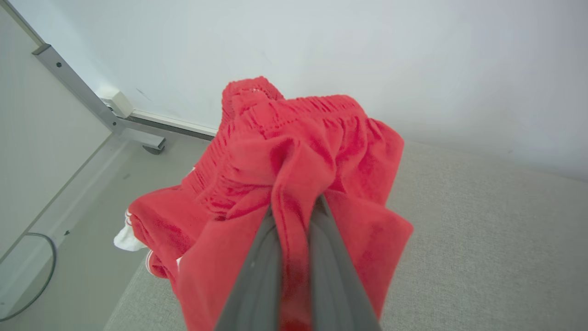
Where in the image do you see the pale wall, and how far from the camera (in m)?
[413,55], 0.383 m

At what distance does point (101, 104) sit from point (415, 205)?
2.999 feet

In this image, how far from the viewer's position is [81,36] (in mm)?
508

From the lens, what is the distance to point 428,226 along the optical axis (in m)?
0.272

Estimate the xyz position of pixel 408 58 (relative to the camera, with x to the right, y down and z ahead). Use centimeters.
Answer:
(20.3, -20.9, 39.1)

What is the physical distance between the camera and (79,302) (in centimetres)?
57.5

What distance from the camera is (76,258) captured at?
2.111ft

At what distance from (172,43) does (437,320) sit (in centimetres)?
65.3

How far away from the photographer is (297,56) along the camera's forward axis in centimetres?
43.9

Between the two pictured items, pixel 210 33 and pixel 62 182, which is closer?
pixel 210 33

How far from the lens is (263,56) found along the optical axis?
0.455 meters

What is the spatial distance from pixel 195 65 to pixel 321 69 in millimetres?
297

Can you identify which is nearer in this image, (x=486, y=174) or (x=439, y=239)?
(x=439, y=239)

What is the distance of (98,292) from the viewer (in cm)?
57.6

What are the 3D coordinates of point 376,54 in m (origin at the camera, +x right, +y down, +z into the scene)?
(0.148, -0.220, 0.401)

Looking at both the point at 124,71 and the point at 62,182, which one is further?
the point at 62,182

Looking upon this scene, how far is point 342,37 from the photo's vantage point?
39.1 cm
